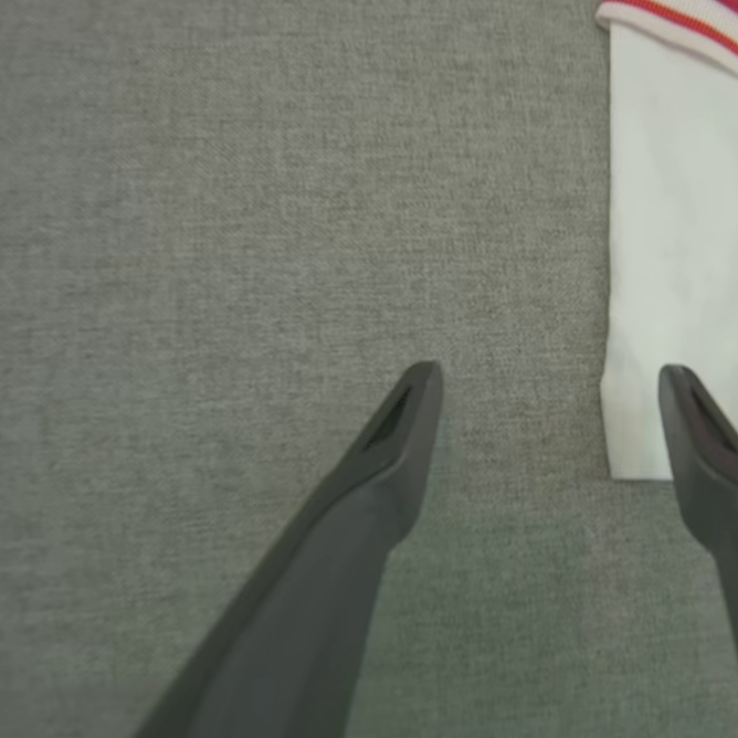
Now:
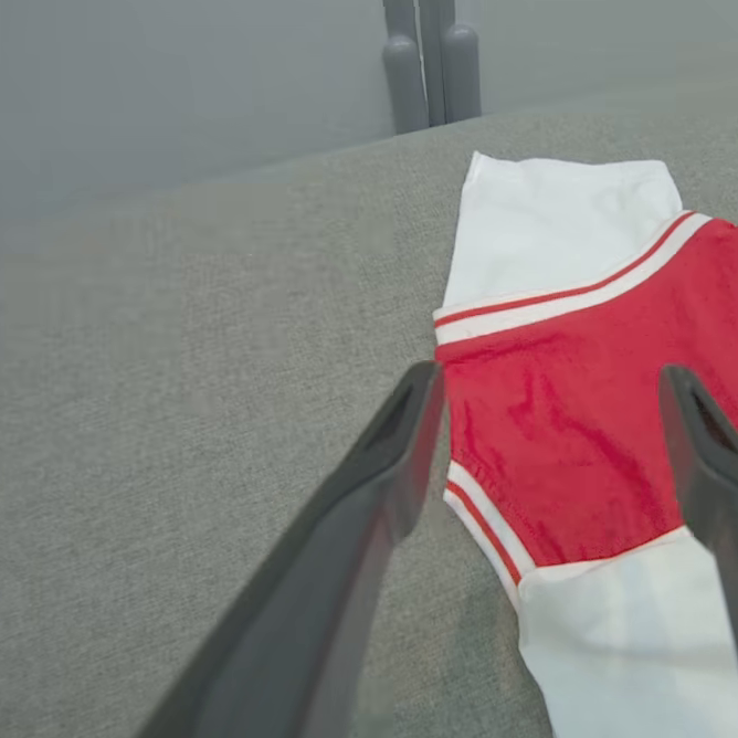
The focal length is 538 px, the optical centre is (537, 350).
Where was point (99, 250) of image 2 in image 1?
out of view
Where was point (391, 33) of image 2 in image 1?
out of view
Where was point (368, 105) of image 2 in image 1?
out of view
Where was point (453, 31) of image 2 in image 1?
out of view
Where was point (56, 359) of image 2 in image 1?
out of view
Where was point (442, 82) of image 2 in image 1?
out of view
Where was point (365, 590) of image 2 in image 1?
on the gripper
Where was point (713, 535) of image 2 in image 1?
on the gripper
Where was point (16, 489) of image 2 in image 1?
out of view
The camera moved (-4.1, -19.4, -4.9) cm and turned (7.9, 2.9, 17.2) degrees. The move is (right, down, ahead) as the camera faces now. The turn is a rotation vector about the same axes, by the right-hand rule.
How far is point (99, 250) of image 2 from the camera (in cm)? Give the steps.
Match in image 1: out of view, so can't triangulate
Depth ≈ 28.3 cm
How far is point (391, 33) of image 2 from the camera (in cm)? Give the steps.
Match in image 1: out of view, so can't triangulate
Depth ≈ 57.5 cm
